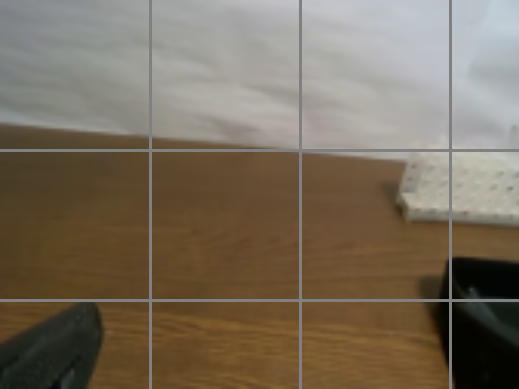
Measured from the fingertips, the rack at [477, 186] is 17.5 inches away.
